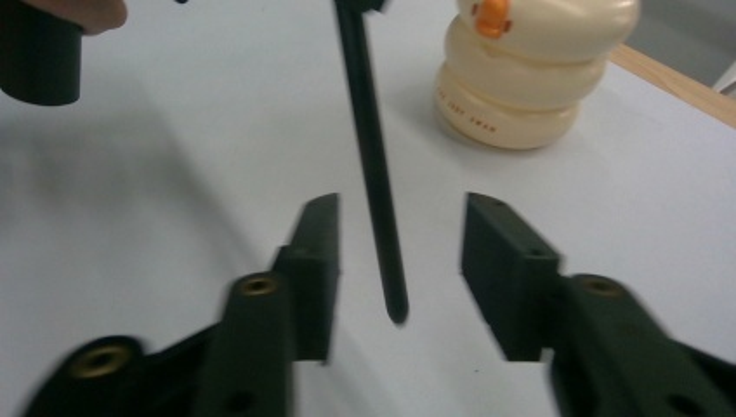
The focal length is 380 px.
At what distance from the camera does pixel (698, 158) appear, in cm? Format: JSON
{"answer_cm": 27}
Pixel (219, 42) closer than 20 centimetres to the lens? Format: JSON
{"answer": false}
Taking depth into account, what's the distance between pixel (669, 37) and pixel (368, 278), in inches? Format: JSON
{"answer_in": 68}
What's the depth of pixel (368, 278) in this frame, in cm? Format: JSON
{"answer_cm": 19}
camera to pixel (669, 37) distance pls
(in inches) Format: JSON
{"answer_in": 53}
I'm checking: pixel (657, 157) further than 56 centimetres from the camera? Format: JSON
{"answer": false}
